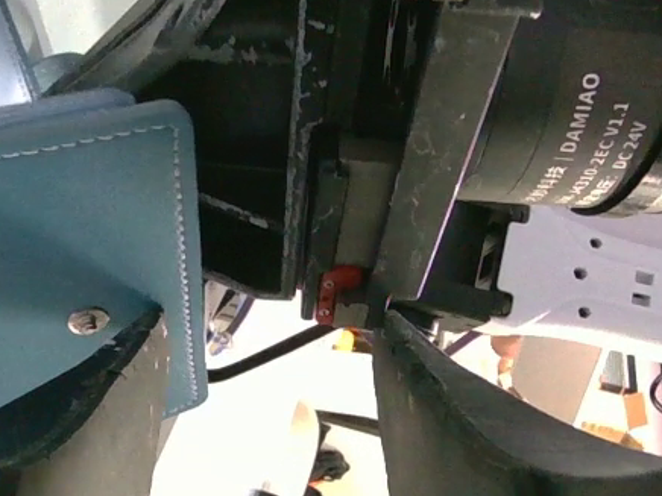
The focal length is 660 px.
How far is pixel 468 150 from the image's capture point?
3.98 inches

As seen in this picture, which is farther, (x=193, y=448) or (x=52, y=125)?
(x=193, y=448)

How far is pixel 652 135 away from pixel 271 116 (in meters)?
0.07

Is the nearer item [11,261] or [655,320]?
[11,261]

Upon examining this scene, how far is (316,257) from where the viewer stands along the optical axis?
124mm

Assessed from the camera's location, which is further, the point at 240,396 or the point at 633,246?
the point at 240,396

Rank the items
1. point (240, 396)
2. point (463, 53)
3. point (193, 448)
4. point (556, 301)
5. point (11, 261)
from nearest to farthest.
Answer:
point (463, 53)
point (11, 261)
point (556, 301)
point (193, 448)
point (240, 396)

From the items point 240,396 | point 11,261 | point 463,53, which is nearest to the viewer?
point 463,53

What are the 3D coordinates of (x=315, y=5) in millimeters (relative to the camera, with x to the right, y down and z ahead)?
(-2, -35, 93)

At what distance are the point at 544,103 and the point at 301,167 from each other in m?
0.04

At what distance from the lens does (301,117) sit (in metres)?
0.11

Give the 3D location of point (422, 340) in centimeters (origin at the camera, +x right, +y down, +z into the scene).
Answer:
(1.7, 1.7, 12.3)

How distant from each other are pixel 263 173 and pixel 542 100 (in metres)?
0.06

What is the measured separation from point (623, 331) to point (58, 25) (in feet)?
0.89

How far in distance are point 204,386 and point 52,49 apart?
0.355 feet

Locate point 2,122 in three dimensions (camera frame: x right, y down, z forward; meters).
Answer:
(-0.052, -0.020, 0.099)

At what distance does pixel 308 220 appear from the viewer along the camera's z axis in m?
0.12

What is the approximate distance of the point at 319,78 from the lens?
0.10 meters

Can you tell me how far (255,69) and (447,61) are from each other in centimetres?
4.3

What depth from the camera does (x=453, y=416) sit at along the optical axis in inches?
3.47

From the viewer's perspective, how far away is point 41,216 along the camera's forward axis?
0.360ft

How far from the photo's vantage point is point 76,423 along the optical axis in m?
0.08

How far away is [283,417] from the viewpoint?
799 mm
